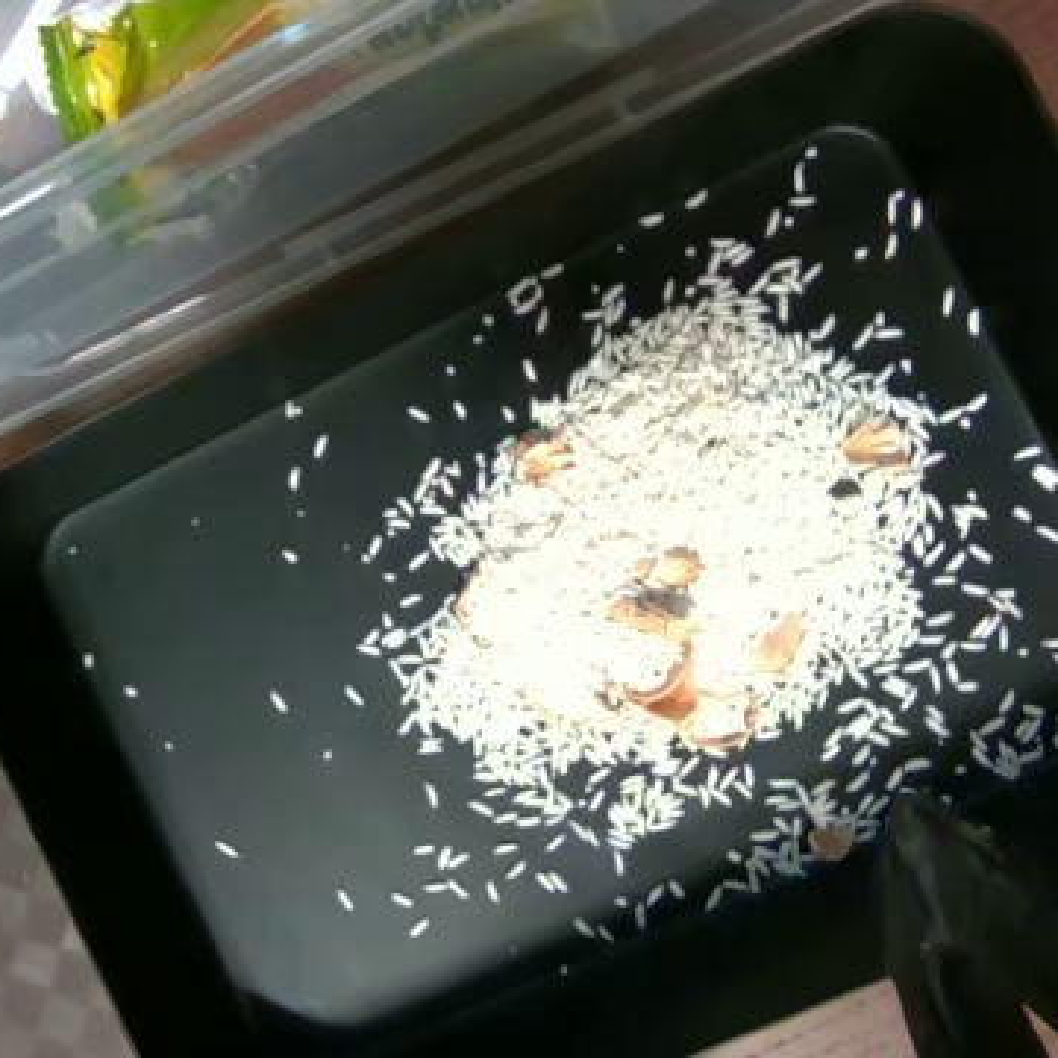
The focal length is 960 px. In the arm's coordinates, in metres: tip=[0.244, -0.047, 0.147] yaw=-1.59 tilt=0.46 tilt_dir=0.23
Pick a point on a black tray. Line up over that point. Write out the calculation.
Black tray: pixel (80, 568)
Going straight down, the gripper lands at: (466, 671)
Error right in the picture ≈ -0.106 m
Error up in the picture ≈ 0.025 m
Picture right, in the arm's axes = (cos(yaw), sin(yaw)) = (cos(-1.59), sin(-1.59)) = (-0.019, -1.000)
Picture up, in the arm's axes = (-sin(yaw), cos(yaw)) = (1.000, -0.019)
Move = error right * picture right + error up * picture up = -0.106 * (-0.019, -1.000) + 0.025 * (1.000, -0.019) = (0.027, 0.106) m
New position = tip + move = (0.244, -0.047) + (0.027, 0.106) = (0.271, 0.059) m
Length of the move = sqrt(0.027^2 + 0.106^2) = 0.109 m
Lined up before the move (within 0.02 m)? 0.109 >= 0.02, so no
